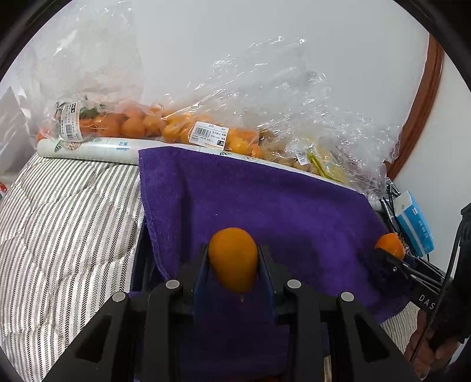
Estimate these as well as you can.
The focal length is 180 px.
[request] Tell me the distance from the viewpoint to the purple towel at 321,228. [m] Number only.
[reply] 0.217
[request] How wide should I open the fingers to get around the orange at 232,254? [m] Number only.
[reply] 0.029
